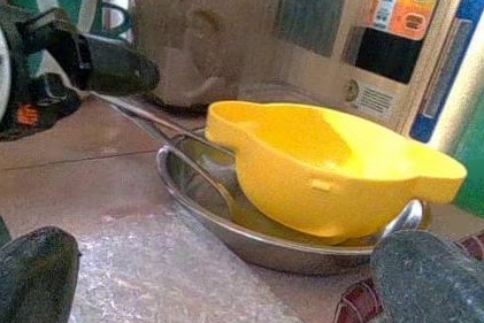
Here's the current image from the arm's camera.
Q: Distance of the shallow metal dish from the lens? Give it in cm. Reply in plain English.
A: About 22.9 cm.
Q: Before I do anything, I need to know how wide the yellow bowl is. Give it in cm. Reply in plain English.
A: About 11.9 cm.
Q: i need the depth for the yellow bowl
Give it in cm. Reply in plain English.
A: The yellow bowl sits about 23.0 cm away.
